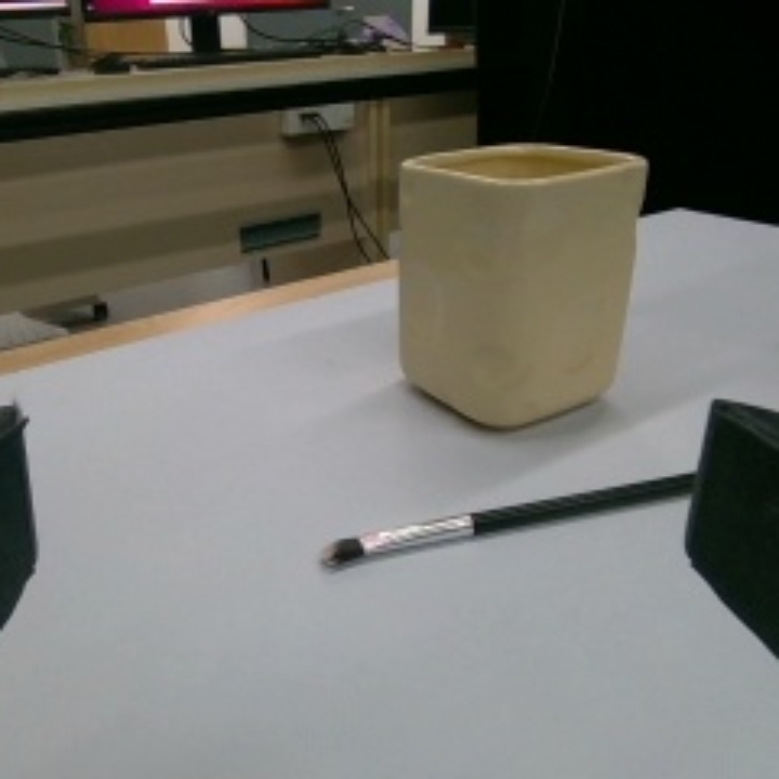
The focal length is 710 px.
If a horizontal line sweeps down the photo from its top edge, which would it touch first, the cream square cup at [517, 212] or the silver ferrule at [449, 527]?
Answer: the cream square cup
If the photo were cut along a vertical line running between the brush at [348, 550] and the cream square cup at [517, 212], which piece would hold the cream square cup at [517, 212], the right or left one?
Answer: right
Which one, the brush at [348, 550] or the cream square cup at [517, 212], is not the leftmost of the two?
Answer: the cream square cup
